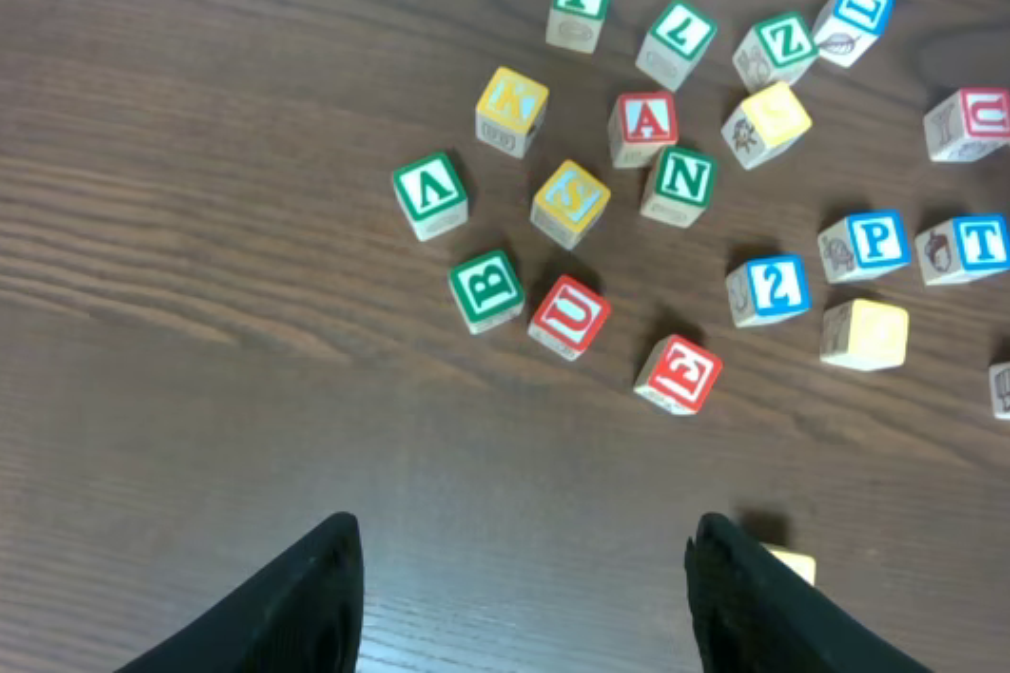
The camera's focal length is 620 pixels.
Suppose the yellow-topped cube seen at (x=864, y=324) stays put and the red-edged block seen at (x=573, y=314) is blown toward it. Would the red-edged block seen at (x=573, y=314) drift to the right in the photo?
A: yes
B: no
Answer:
A
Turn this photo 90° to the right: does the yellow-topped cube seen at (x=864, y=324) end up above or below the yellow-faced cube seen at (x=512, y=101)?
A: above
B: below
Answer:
B
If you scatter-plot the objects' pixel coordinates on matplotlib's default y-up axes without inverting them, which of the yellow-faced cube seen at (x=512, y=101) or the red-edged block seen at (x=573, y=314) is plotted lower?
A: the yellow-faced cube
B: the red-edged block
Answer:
A
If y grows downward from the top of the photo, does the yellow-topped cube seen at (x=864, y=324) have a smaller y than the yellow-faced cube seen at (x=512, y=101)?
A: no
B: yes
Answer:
A
